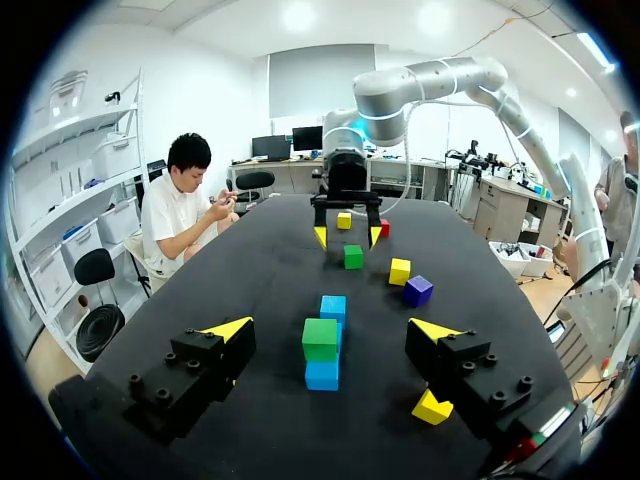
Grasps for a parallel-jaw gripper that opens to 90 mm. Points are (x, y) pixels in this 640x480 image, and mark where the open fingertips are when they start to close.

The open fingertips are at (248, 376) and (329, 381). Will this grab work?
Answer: No

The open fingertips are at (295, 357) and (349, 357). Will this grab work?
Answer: Yes

